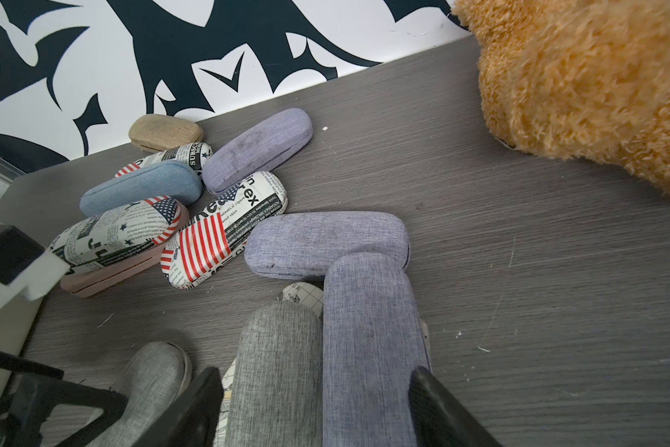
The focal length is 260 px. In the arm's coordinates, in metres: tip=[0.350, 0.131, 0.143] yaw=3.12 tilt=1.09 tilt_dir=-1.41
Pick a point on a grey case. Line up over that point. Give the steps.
Grey case: pixel (271, 141)
Going straight down, the gripper lands at: (354, 391)
Gap right in the picture ~ -0.092 m
Gap up in the picture ~ 0.254 m
Picture right, in the arm's axes = (cos(yaw), sin(yaw)) = (cos(3.12), sin(3.12)) = (-1.000, 0.022)
Picture up, in the arm's axes = (-sin(yaw), cos(yaw)) = (-0.022, -1.000)
Move = gap right * picture right + gap up * picture up = -0.092 * (-1.000, 0.022) + 0.254 * (-0.022, -1.000) = (0.086, -0.256) m
Target = tip + move = (0.350, 0.131) + (0.086, -0.256) = (0.436, -0.125) m
Length of the move = sqrt(0.086**2 + (-0.256)**2) = 0.270 m
Lined up to begin with (within 0.02 m)? 0.270 >= 0.02, so no
